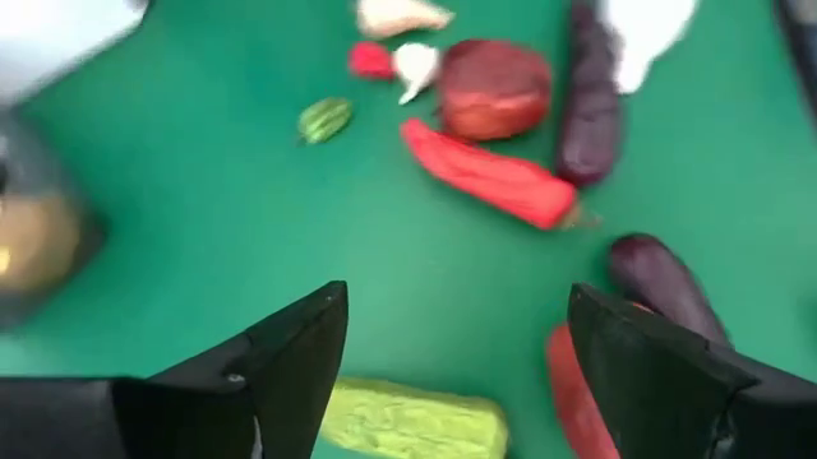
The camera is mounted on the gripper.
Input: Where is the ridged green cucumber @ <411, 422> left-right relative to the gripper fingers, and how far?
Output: 1.1 centimeters left
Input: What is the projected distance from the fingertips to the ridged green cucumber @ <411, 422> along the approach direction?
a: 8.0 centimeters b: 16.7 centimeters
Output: a
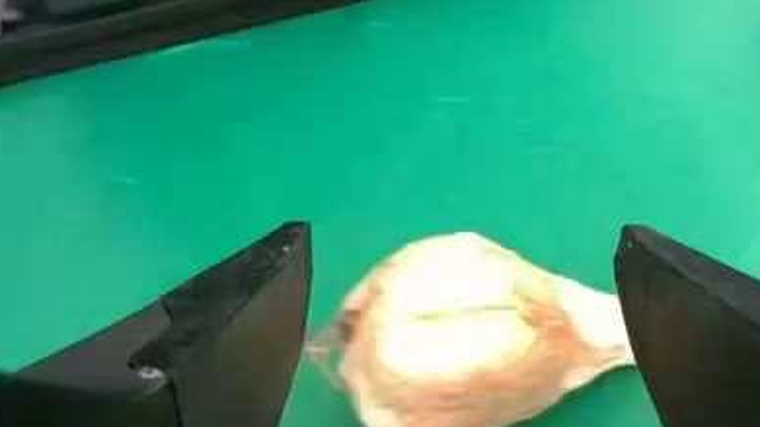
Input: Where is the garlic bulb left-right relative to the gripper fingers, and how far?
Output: 0.3 centimeters left
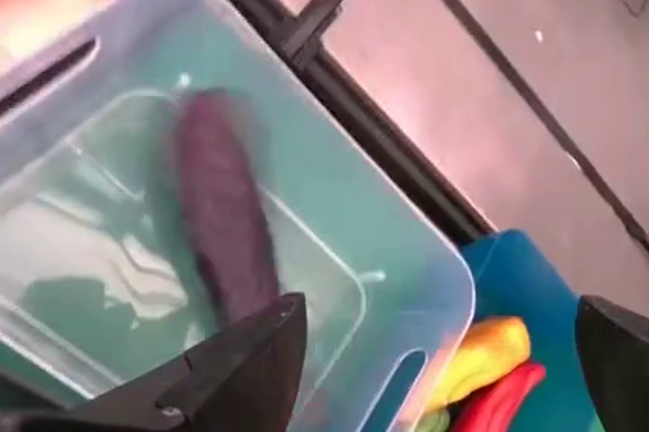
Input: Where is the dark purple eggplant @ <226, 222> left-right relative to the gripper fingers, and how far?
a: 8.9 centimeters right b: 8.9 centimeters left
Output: b
